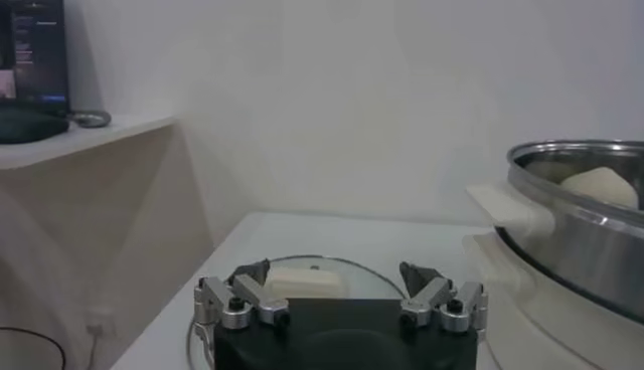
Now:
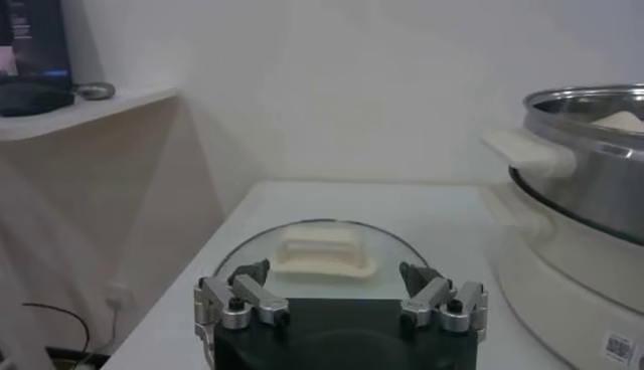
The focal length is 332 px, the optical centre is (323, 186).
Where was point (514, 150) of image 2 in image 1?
[496, 206]
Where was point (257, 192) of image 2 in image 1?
[247, 223]
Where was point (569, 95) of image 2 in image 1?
[551, 147]
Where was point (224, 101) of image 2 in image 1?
[219, 131]
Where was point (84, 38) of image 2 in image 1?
[85, 66]
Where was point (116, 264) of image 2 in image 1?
[100, 289]
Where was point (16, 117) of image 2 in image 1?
[9, 145]
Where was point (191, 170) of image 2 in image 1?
[183, 197]
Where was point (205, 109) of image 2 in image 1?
[200, 138]
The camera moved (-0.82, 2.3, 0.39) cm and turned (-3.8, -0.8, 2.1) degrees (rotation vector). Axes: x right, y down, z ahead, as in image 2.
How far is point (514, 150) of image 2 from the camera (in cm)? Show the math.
In image 1: (496, 206)
Lens distortion: small
Without the rotation = (496, 206) rotated by (3.8, 0.8, -2.1) degrees = (502, 178)
Parallax in y = 178 - 150 = 28 px
Pixels from centre = 178 - 186 = -8 px
Depth = (focal length · move down - pixels from centre · move ahead) / parallax = (332 · 2.3 - (-8) · 0.39) / 28 = (763.6 - (-3.12)) / 28 = 766.72 / 28 = 27.4 cm
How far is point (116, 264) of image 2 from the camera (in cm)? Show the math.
In image 1: (100, 289)
Lens distortion: small
Without the rotation = (100, 289) rotated by (3.8, 0.8, -2.1) degrees = (114, 272)
Parallax in y = 272 - 264 = 8 px, too small to triangulate
Depth ≈ 91.4 cm
